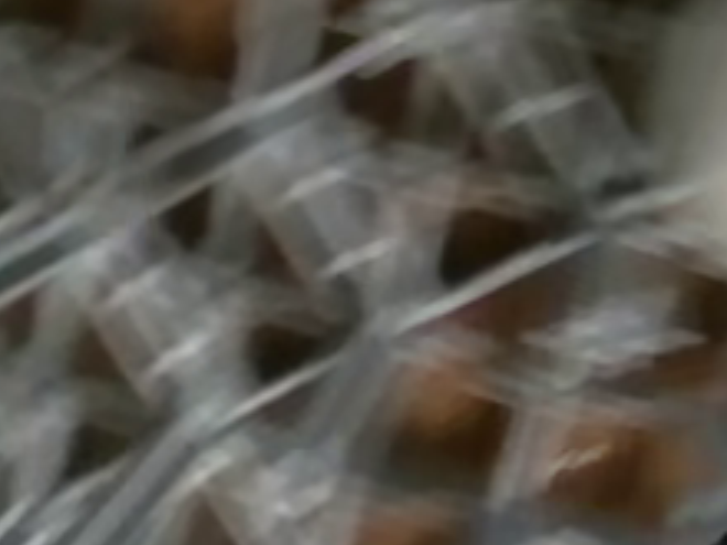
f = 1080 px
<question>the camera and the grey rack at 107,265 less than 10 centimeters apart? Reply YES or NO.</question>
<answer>NO</answer>
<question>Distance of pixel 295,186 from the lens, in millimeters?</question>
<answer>Pixel 295,186 sits about 236 millimeters away.</answer>
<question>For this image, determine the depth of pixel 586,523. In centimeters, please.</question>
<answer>25 centimeters.</answer>
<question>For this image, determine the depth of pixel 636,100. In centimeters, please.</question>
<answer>Approximately 22 centimeters.</answer>
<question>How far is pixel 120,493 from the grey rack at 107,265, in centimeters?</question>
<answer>I get 6 centimeters.</answer>
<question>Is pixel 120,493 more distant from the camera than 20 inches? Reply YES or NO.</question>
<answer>NO</answer>
